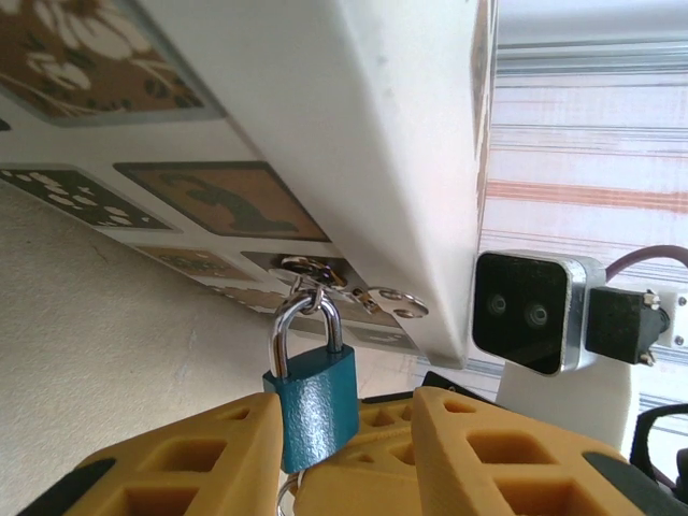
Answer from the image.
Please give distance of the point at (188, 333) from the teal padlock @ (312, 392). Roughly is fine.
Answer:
7 cm
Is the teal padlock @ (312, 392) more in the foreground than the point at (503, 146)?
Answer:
Yes
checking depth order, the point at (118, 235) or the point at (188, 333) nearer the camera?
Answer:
The point at (118, 235)
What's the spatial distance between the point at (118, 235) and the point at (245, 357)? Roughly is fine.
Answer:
10 cm
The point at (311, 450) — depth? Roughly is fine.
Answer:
10 cm
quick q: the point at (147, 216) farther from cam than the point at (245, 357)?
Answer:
No
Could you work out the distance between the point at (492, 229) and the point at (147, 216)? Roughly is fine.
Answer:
68 cm
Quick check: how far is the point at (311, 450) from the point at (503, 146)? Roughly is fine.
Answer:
73 cm
